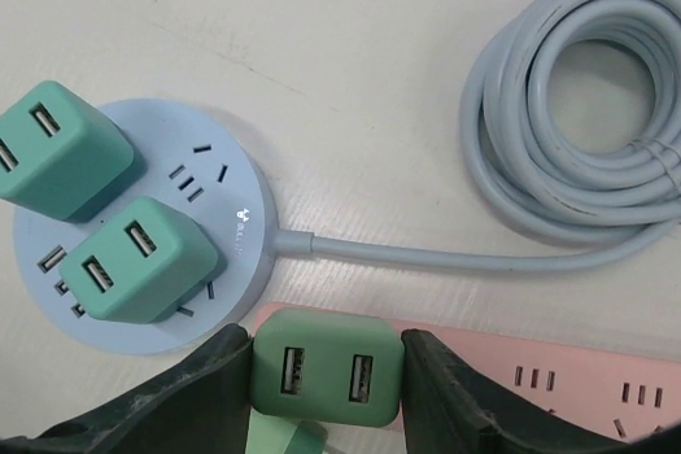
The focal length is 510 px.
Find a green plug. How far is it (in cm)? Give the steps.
Location: (328, 367)
Opposite edges: (253, 359), (401, 374)
Size in pixels = √((401 − 253)² + (374 − 359)²) = 149 px
Actual size ≈ 3.7 cm
Distance = focal length × actual size / size in pixels = 510 × 3.7 / 149 = 12.7 cm
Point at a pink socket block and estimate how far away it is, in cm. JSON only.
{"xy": [616, 396], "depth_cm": 19.7}
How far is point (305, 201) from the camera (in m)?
0.236
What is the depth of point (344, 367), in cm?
12.7
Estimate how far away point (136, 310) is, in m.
0.173
